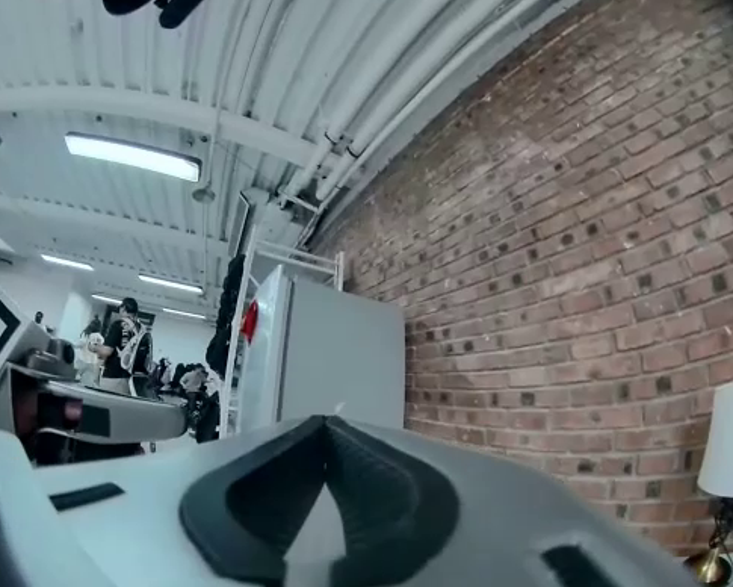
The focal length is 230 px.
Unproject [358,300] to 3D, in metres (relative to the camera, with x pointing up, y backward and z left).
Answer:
(-0.024, -0.820, 0.026)

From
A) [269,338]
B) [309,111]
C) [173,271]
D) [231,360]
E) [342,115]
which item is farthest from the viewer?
[173,271]

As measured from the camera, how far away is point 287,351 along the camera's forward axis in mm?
603

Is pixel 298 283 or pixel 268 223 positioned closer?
pixel 298 283

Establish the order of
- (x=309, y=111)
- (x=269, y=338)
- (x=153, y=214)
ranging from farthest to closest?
(x=153, y=214) → (x=309, y=111) → (x=269, y=338)

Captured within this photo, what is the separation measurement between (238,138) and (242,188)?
2.385 feet

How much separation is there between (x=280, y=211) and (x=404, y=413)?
182.0 cm

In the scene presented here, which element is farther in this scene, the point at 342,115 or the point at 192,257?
the point at 192,257

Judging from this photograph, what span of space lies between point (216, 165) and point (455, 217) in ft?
6.690

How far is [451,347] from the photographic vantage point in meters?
0.815

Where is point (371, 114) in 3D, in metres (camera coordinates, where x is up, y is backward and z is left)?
(1.116, -1.230, -0.066)

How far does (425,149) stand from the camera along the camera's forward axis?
45.22 inches

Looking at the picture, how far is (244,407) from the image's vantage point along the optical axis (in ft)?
2.275

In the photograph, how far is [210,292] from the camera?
12.860 feet

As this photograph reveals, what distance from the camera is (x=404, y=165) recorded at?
1286mm

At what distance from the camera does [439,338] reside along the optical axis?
0.867m

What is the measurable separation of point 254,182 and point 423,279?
189.0 cm

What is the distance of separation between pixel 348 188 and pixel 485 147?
3.956 feet

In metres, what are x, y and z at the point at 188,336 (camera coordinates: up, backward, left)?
(-1.003, -4.242, 4.133)

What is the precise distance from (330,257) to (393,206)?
2.507 feet

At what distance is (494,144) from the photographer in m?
0.797

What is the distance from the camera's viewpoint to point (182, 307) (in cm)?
395.7

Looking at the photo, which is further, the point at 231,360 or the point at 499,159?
the point at 231,360
